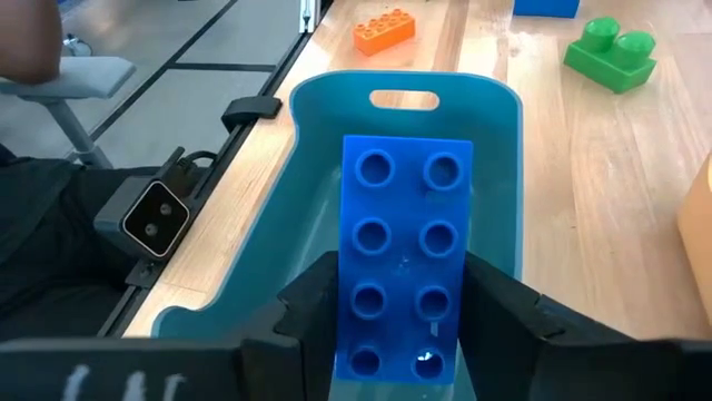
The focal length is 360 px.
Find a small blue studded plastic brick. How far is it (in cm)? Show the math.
Pixel: (406, 179)
Opposite edges: (339, 257), (463, 263)
Apparent size = sqrt((463 - 339)^2 + (263 - 257)^2) = 124 px
True size: about 3.1 cm
Distance from the camera = focal length * true size / apparent size = 360 * 3.1 / 124 = 9.0 cm
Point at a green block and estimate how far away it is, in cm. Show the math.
Pixel: (612, 59)
Opposite edges: (581, 34), (650, 73)
Apparent size = sqrt((650 - 581)^2 + (73 - 34)^2) = 79 px
True size: about 6.2 cm
Distance from the camera = focal length * true size / apparent size = 360 * 6.2 / 79 = 28.3 cm
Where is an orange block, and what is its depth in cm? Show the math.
Pixel: (389, 29)
Opposite edges: (355, 44), (413, 18)
Apparent size = sqrt((413 - 355)^2 + (44 - 18)^2) = 64 px
True size: about 6.8 cm
Distance from the camera = focal length * true size / apparent size = 360 * 6.8 / 64 = 38.2 cm
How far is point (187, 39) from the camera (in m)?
1.92
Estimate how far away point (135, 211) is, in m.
0.24
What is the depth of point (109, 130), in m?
1.50
